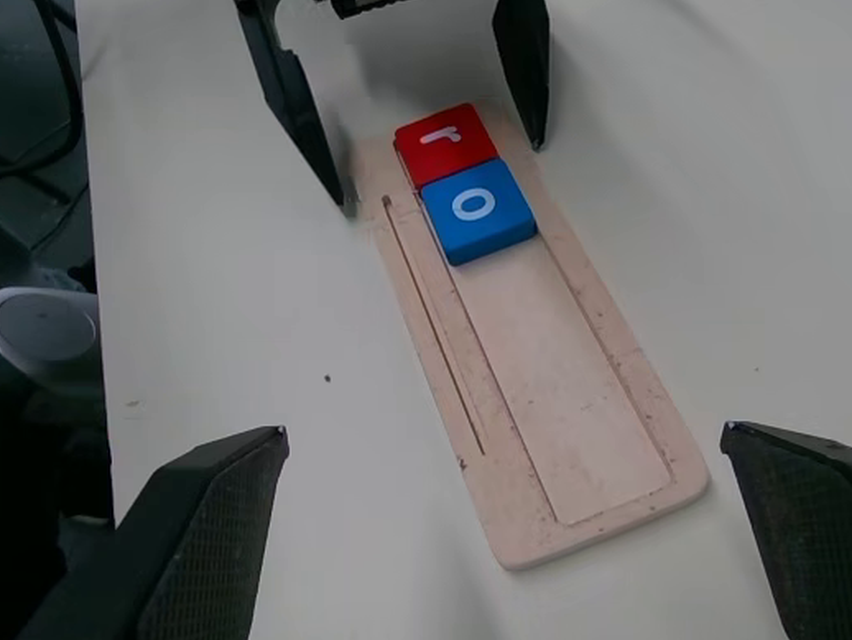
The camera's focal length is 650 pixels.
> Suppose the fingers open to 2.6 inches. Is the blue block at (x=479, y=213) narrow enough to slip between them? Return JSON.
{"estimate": true}
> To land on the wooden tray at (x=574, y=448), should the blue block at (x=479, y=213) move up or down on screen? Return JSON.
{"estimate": "down"}
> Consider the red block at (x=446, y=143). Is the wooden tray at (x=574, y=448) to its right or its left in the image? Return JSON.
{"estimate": "right"}
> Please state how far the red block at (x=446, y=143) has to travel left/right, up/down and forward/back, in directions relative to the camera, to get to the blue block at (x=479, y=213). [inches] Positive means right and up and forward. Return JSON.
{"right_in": 0.4, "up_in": -1.2, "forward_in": -0.8}
